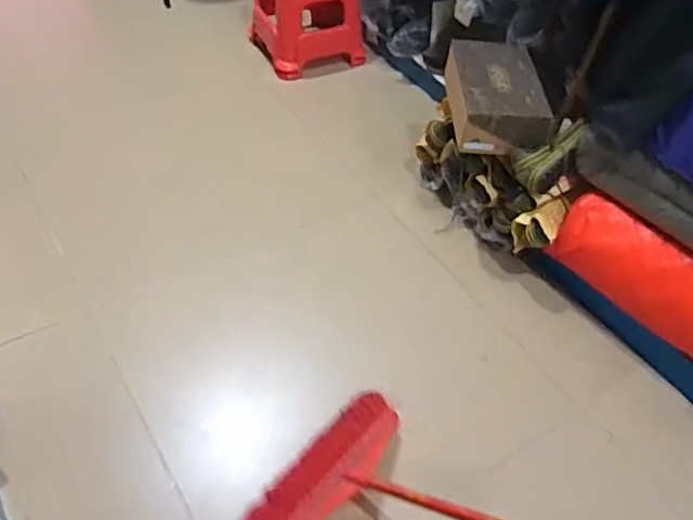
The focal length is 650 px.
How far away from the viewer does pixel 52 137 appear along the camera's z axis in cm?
211.5

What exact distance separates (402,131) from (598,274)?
0.83m

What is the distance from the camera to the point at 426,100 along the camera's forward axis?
2.14m

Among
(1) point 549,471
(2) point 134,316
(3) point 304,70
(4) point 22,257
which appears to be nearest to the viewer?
(1) point 549,471

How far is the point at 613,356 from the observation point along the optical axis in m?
1.47

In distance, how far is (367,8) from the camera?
2281 mm

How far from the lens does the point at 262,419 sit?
1.38m

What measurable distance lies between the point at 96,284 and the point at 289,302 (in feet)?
1.50

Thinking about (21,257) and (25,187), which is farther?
(25,187)

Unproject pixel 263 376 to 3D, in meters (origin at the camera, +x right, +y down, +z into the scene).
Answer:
(-0.183, 0.260, 1.452)

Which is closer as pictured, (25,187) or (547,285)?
(547,285)

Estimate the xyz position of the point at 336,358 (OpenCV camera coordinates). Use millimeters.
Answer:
(-22, 225, 1486)

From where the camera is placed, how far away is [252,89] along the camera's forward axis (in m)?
2.22

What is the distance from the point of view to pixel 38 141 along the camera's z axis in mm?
2108

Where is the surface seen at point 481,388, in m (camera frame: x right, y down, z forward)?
(0.296, 0.282, 1.401)

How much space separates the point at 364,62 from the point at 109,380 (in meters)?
1.48

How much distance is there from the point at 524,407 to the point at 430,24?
1.33 meters

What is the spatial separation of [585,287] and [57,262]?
51.15 inches

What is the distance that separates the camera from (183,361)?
1.45 meters

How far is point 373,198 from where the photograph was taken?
1825 millimetres

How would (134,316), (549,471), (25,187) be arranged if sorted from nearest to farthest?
(549,471), (134,316), (25,187)

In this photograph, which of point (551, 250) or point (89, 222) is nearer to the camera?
point (551, 250)

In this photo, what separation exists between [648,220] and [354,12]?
1.35 m
